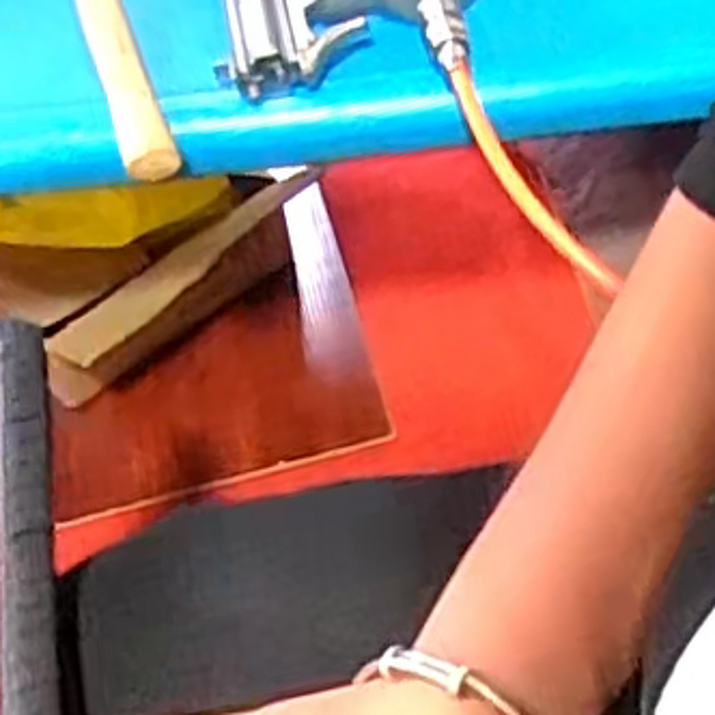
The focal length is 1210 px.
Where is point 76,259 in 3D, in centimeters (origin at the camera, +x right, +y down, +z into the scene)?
(-25.0, -8.9, 108.6)

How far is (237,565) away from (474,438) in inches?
24.29

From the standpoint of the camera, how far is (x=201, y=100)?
0.637 m

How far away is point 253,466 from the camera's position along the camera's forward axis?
109.0cm

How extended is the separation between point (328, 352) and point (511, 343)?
0.172 meters

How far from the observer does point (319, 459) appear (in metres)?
1.101

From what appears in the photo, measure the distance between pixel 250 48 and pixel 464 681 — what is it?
560mm

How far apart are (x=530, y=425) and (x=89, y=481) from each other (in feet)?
1.276

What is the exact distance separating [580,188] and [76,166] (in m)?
0.545

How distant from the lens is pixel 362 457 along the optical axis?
43.38 inches

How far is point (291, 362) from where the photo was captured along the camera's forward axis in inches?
45.07

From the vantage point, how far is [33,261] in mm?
1091

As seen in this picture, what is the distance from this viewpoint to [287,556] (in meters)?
0.505

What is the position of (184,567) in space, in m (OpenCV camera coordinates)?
(-0.069, 0.083, 0.502)

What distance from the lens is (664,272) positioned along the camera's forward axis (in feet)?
1.289

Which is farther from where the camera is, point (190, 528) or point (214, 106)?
point (214, 106)

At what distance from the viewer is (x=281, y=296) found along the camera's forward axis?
1199mm

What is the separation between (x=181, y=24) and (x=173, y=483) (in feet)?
1.435

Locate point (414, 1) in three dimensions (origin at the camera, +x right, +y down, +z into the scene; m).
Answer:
(0.030, -0.189, 0.623)
